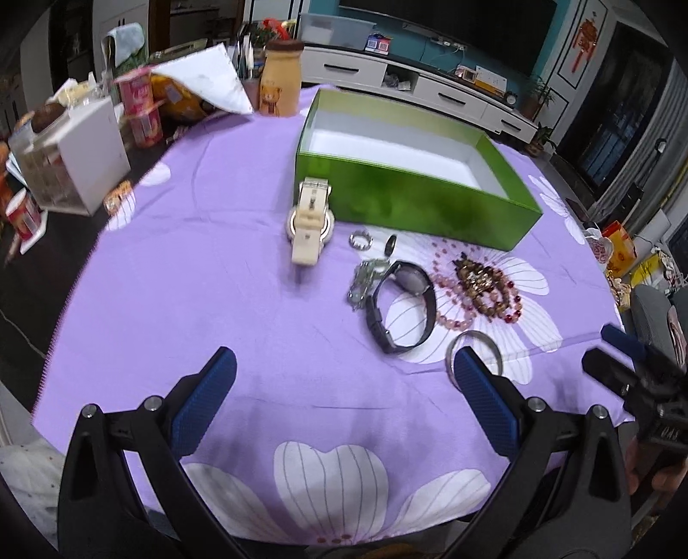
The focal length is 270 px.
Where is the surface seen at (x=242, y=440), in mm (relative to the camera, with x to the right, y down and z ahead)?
(-67, 111, 139)

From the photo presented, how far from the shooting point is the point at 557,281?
0.952ft

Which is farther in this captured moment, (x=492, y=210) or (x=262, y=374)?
(x=492, y=210)

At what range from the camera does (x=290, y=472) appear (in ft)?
0.437

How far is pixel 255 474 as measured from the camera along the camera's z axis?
127 mm

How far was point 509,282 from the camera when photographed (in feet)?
0.858

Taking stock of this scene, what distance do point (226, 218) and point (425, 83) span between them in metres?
1.911

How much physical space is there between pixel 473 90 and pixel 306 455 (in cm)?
220.7

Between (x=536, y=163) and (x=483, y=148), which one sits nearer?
(x=483, y=148)

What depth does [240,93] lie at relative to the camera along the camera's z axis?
33.3 centimetres

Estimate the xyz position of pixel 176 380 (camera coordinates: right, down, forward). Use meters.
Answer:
(-0.120, 0.077, 0.149)

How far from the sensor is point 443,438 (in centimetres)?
16.1

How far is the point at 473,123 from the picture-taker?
66.43 inches

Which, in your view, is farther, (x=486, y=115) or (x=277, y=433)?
(x=486, y=115)

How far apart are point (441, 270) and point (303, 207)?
0.151 meters

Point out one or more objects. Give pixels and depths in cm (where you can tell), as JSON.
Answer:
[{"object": "black watch", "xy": [400, 308], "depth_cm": 22.0}, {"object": "open green box", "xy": [413, 202], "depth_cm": 23.9}, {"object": "cream watch", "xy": [311, 222], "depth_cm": 18.6}, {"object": "brown bottle", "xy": [281, 80], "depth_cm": 33.0}, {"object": "silver bangle", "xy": [473, 351]}]

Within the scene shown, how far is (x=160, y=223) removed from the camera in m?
0.219

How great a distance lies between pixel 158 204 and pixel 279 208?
0.143 m
